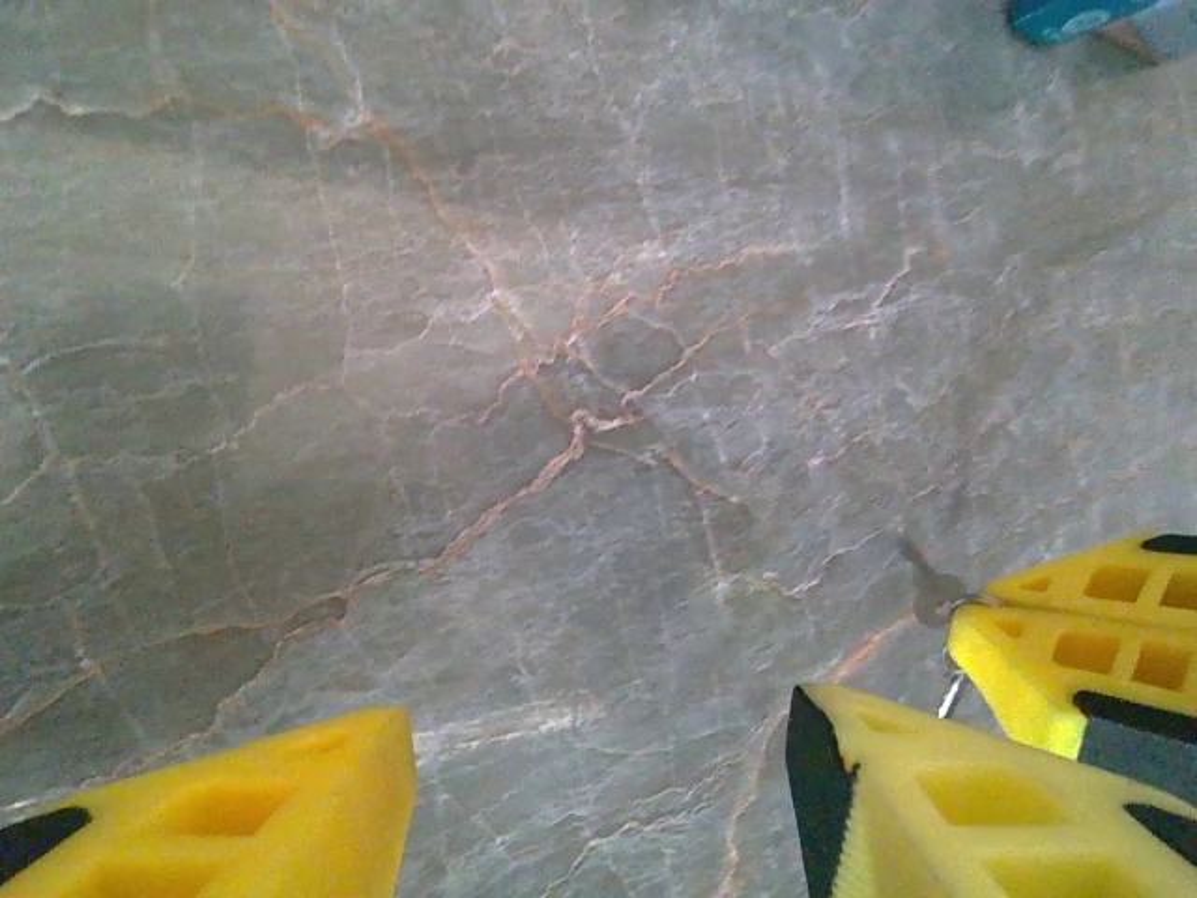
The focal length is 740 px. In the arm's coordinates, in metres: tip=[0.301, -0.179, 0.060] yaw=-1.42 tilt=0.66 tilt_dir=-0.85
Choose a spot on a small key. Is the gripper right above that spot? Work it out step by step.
Small key: pixel (928, 595)
Spot straight below the gripper: (452, 616)
Offset right in the picture ≈ 0.142 m
Offset up in the picture ≈ -0.020 m (measured in the arm's xy plane; from this camera angle, the point appears above the landing spot)
Picture right, in the arm's axes = (cos(yaw), sin(yaw)) = (cos(-1.42), sin(-1.42)) = (0.150, -0.989)
Picture up, in the arm's axes = (-sin(yaw), cos(yaw)) = (0.989, 0.150)
Move = offset right × picture right + offset up × picture up = 0.142 × (0.150, -0.989) + (-0.020) × (0.989, 0.150) = (0.002, -0.143) m
Target = tip + move = (0.301, -0.179) + (0.002, -0.143) = (0.303, -0.322) m
Length of the move = √(0.002² + (-0.143)²) = 0.143 m
Lined up (within 0.02 m)? 0.143 ≥ 0.02, so no
